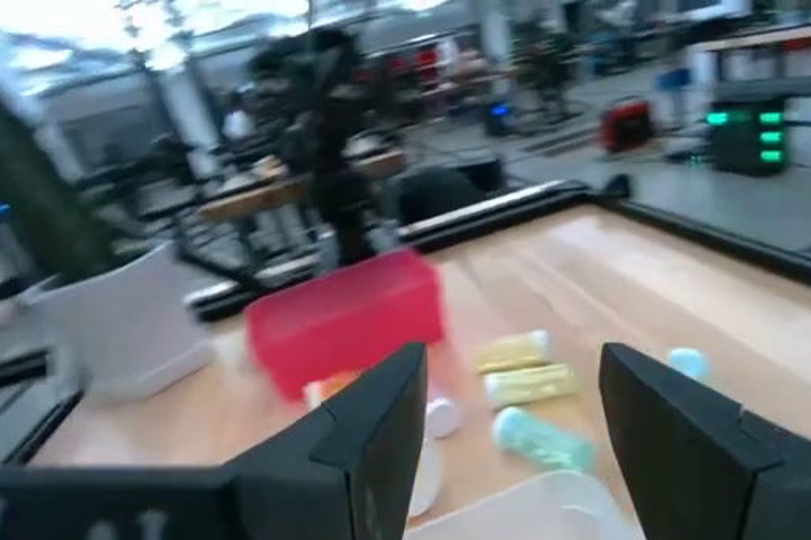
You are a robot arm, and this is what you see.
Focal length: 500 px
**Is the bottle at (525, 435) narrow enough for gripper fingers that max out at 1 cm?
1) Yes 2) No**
2

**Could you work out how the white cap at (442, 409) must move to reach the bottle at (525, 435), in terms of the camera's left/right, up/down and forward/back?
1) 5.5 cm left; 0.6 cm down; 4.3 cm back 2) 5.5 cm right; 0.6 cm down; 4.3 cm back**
2

